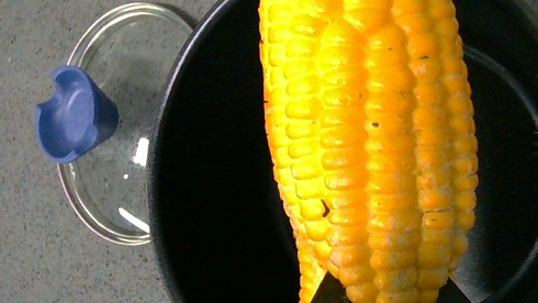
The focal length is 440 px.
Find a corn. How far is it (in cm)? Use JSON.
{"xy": [371, 128], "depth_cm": 8.0}
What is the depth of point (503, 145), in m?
0.20
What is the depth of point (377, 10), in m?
0.08
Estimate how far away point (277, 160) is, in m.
0.09
